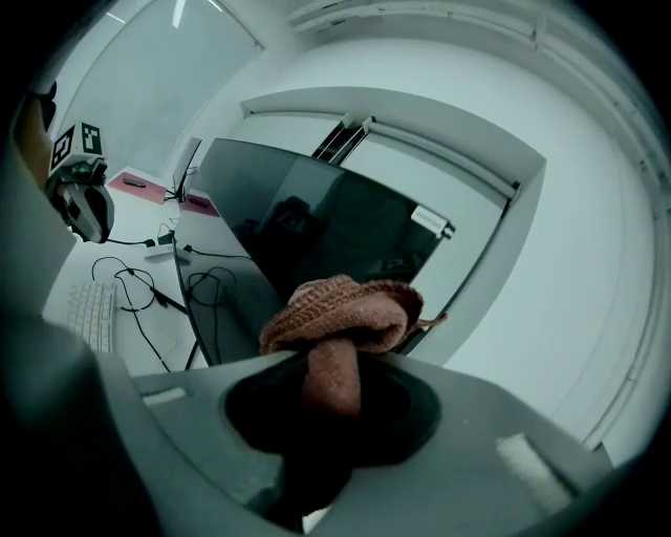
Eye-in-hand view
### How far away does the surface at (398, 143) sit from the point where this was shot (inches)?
22.9

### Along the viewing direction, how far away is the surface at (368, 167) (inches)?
24.6

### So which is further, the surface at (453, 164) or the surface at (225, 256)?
surface at (225, 256)

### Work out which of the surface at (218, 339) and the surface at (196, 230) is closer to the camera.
surface at (218, 339)

